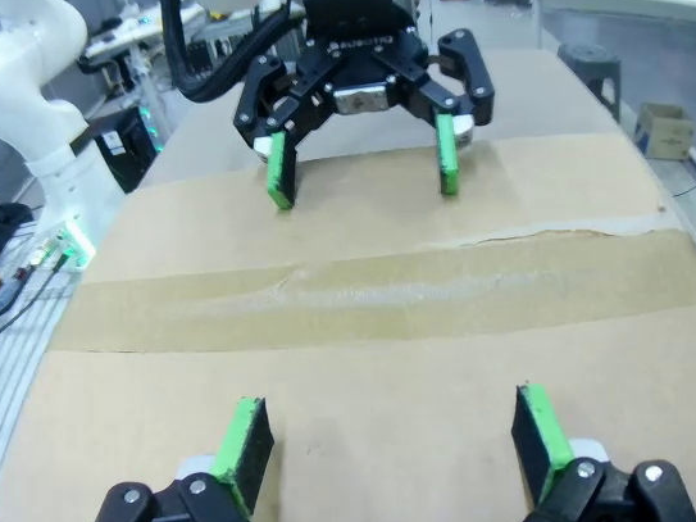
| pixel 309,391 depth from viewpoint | 159mm. |
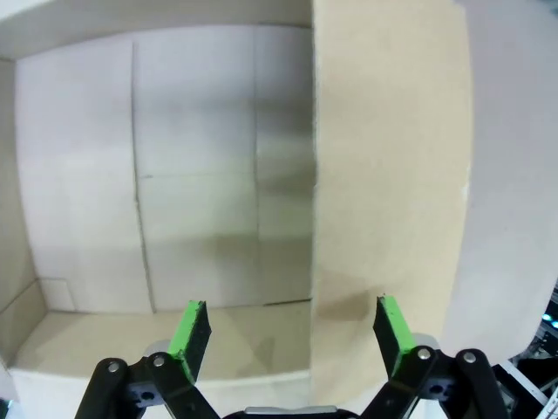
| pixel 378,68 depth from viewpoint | 120mm. |
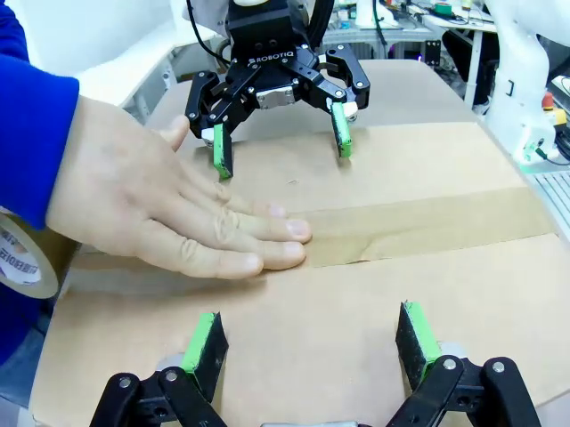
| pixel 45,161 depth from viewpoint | 116mm. |
